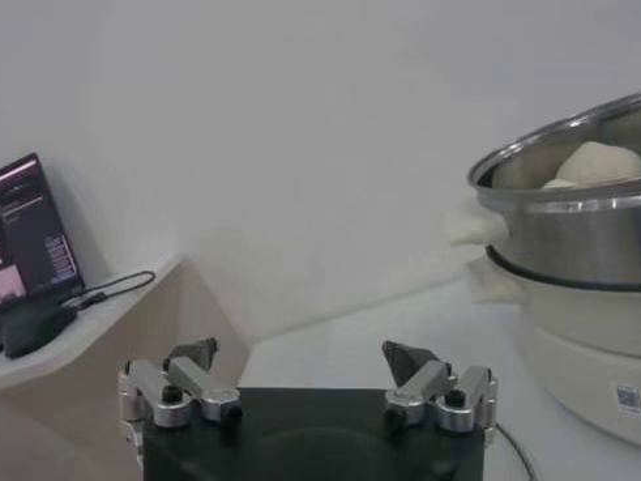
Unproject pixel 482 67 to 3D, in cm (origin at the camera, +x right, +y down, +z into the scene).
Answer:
(22.9, -24.6, 63.1)

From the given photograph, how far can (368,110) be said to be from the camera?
66.0 cm

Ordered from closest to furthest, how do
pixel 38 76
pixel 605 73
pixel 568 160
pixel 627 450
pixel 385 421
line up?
pixel 385 421
pixel 627 450
pixel 568 160
pixel 605 73
pixel 38 76

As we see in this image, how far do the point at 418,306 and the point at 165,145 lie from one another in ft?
1.602

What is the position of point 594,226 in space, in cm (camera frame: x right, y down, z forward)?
(17.2, -0.9, 28.4)

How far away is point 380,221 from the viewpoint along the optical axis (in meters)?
0.706

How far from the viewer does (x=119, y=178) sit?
0.726 metres

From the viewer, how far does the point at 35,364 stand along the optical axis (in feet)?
1.432

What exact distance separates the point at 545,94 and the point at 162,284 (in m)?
0.690

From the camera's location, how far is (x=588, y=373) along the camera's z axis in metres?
0.345

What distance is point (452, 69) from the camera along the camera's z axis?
635 mm

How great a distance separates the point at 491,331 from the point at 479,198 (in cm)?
24.6

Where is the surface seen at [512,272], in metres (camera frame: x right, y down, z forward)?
(0.156, 0.026, 0.364)

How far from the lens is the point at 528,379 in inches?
17.95

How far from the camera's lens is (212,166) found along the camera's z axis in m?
0.706

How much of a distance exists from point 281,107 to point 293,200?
0.485 feet

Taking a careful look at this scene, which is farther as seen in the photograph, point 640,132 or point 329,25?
point 329,25

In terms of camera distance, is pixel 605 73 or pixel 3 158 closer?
pixel 605 73

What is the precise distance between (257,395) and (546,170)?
42.1cm

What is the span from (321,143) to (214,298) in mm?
338

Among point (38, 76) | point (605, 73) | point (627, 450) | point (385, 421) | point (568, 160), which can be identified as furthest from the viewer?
point (38, 76)

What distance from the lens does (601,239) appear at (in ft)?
0.934
